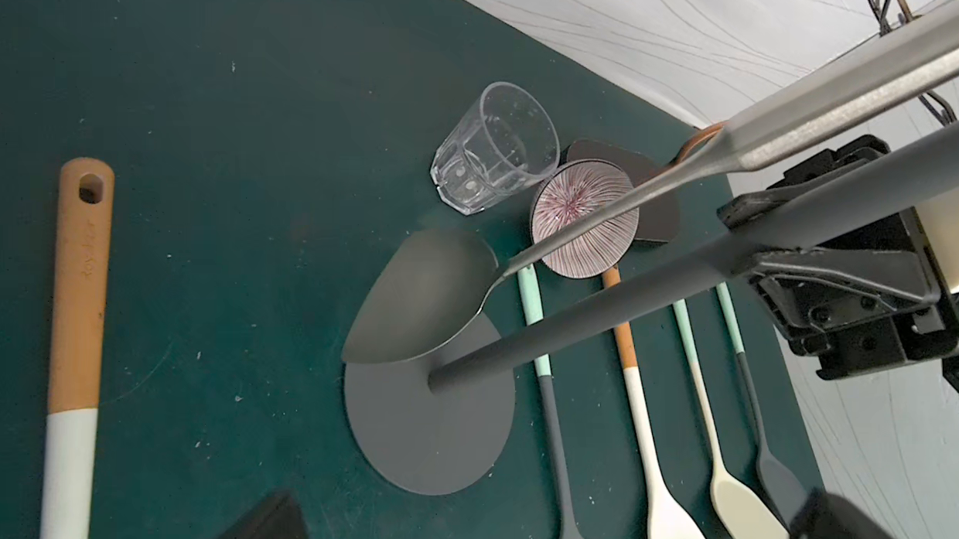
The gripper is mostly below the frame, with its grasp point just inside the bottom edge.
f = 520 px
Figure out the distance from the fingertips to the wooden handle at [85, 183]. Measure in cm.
31.8 cm
